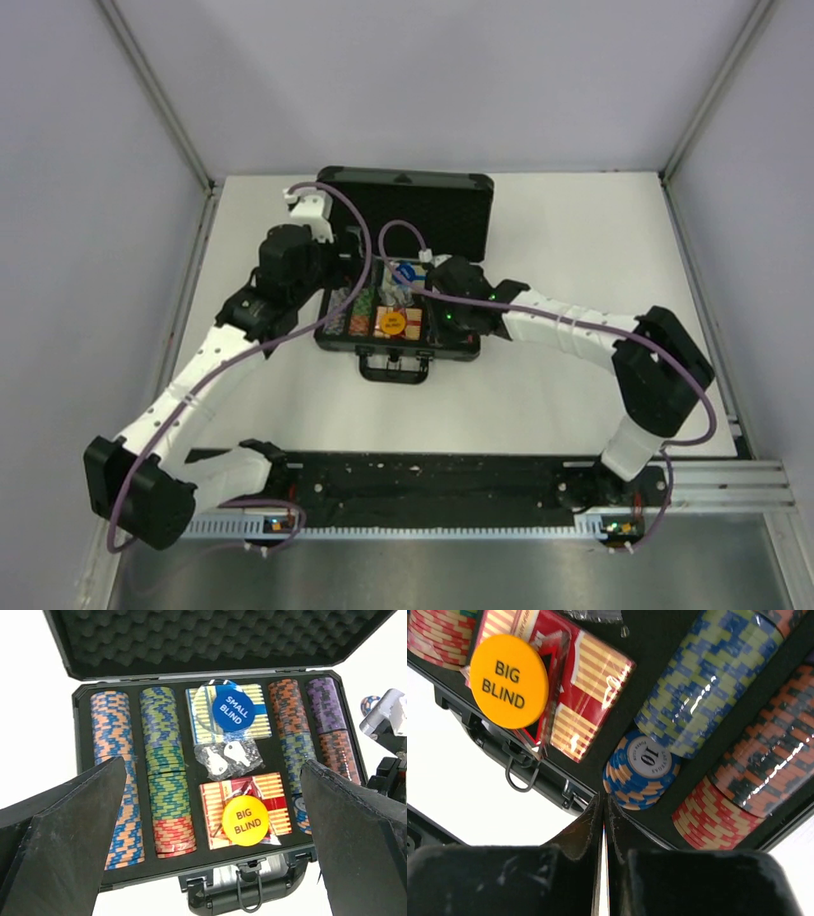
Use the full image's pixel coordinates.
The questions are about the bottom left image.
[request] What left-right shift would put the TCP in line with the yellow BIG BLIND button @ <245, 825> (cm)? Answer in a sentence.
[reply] Seen from the wrist camera, the yellow BIG BLIND button @ <245, 825> is offset from the fingertips by 3.5 cm right.
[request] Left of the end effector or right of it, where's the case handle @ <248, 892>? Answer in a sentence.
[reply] For alignment with the case handle @ <248, 892>, the direction of travel is right.
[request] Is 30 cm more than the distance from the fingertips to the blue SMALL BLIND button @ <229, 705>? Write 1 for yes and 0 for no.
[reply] 1
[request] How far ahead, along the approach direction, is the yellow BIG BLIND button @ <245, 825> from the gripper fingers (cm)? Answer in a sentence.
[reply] The forward offset of the yellow BIG BLIND button @ <245, 825> from the gripper's fingertips along the gripper's pointing direction is 4.0 cm.
